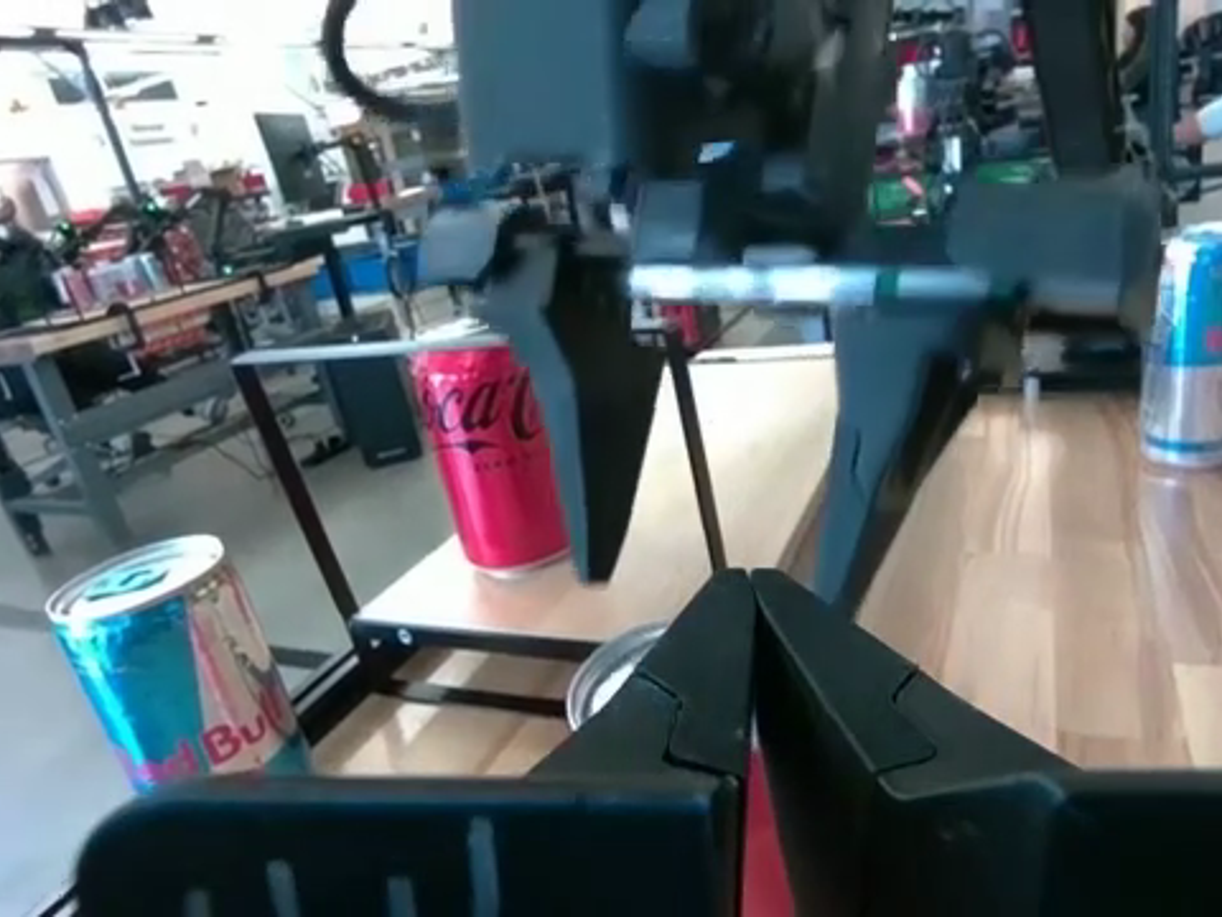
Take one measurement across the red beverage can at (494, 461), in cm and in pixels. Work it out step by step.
Real size ≈ 11.3 cm
Endpoints: (460, 349), (528, 568)
Apparent size = √((528 - 460)² + (568 - 349)²) = 229 px
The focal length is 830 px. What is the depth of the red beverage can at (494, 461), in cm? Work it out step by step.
Distance = focal length · real size / apparent size = 830 · 11.3 / 229 = 41.0 cm
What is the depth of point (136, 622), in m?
0.246
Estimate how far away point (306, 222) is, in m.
3.713
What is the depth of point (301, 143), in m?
3.712
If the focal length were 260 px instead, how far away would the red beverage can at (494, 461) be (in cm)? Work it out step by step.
Distance = focal length · real size / apparent size = 260 · 11.3 / 229 = 12.8 cm
